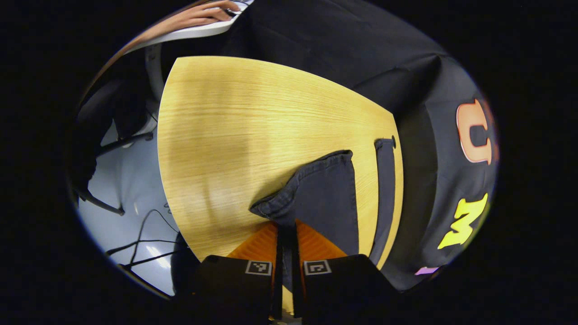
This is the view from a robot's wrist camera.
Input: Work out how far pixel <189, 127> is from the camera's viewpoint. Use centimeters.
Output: 10.9 cm.
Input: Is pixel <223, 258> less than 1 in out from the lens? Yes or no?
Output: No.
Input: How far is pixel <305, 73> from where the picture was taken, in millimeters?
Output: 201 mm.
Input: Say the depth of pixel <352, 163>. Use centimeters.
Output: 24.5 cm.
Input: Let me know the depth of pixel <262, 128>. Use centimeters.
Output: 15.4 cm.
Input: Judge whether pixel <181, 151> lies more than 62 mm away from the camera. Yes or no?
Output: Yes.
